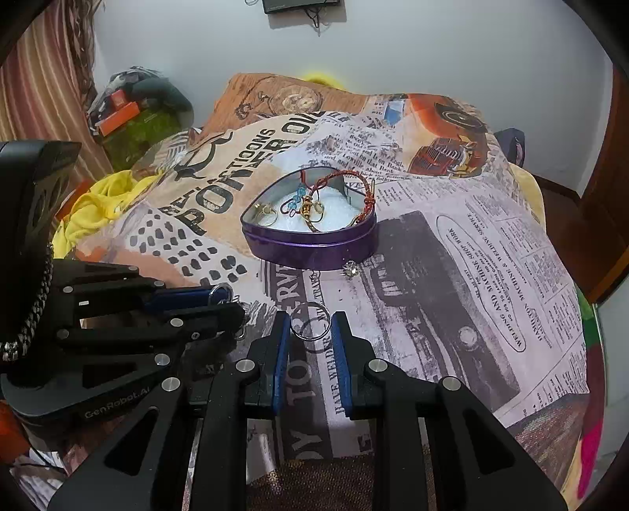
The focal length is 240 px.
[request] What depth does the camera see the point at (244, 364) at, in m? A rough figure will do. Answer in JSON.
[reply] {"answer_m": 0.08}
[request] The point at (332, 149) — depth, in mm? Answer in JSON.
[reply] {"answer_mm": 272}
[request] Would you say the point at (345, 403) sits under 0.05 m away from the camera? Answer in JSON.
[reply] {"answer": false}
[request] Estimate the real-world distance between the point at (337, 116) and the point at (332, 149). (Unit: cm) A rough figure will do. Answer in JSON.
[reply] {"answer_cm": 12}
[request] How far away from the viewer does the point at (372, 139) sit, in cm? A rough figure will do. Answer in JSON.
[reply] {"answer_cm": 29}
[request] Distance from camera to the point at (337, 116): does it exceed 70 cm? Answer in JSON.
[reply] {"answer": false}
